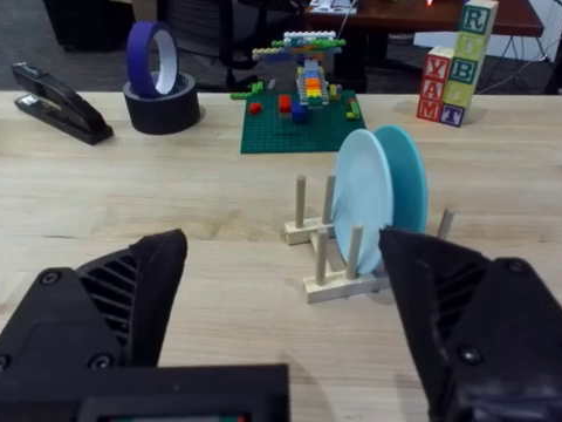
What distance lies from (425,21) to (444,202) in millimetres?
976

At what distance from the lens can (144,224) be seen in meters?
0.425

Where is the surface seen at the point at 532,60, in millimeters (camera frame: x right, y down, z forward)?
(1494, -897, 2535)

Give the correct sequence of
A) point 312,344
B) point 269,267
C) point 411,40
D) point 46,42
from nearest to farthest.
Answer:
point 312,344 → point 269,267 → point 411,40 → point 46,42

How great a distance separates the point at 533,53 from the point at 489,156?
2510 millimetres

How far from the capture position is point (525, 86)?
2390 millimetres

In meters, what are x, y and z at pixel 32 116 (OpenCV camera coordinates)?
(-0.350, -0.133, 0.600)

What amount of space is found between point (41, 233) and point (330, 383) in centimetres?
30.9

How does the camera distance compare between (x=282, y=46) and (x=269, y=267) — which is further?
(x=282, y=46)

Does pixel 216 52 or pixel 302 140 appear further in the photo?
pixel 216 52

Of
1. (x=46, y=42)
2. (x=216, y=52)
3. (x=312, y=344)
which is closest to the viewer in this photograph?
(x=312, y=344)

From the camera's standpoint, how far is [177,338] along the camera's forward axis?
0.327 m

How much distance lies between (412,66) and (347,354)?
104.50 inches

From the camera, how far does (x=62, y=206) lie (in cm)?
44.8

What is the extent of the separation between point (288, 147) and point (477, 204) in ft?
0.724

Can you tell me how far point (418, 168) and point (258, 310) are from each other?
0.165m

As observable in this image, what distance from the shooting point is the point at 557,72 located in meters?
2.111

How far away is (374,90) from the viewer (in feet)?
7.928

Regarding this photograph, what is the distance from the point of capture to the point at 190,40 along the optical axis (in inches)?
75.57

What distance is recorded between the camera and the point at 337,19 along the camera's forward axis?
4.131ft

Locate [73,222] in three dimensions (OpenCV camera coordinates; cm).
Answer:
(-20.9, 1.1, 43.0)

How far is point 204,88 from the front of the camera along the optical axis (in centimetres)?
238.8

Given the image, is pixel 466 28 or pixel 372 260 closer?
pixel 372 260
